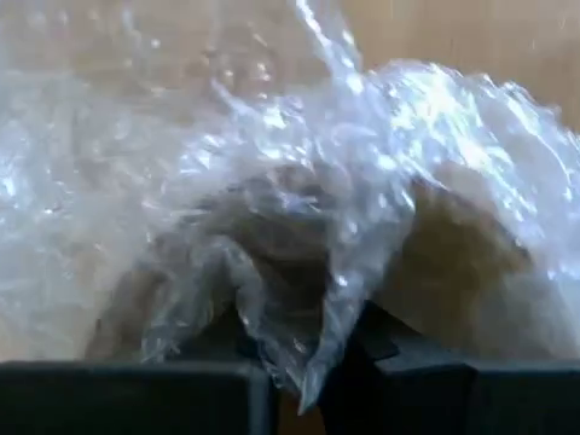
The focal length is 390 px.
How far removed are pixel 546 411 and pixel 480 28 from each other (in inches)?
6.38

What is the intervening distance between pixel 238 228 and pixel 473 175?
0.06 metres

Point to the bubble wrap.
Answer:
[297, 326]

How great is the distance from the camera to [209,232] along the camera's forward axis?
0.333ft

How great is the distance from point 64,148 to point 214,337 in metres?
0.10

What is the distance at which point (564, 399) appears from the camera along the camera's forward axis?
3.8 centimetres

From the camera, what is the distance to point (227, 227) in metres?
0.10

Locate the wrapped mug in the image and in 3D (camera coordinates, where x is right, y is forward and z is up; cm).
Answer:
(460, 255), at (4.5, 10.7, -1.0)

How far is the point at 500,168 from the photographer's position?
0.11m

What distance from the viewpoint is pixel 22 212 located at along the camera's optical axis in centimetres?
12.4

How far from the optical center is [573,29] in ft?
0.55

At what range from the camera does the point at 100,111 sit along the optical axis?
0.13 metres

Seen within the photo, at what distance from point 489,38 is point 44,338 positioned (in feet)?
0.66

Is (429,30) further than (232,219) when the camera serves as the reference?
Yes

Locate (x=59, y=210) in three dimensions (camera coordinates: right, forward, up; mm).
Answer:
(-76, 124, 2)

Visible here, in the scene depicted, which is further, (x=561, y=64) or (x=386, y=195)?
(x=561, y=64)

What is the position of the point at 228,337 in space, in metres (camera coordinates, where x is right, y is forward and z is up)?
(-0.010, 0.064, -0.020)

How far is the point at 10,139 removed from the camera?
126 millimetres

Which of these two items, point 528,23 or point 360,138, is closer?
point 360,138
